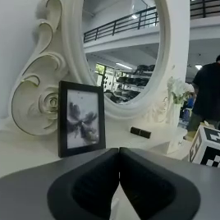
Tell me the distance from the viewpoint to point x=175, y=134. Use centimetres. The depth is 53.4 cm.
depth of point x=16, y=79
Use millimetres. Looks like 247 mm.
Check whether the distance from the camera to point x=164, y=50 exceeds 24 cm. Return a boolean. True
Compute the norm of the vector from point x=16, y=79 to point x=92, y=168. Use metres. It comes to 0.287 m.
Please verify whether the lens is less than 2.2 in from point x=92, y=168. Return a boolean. False
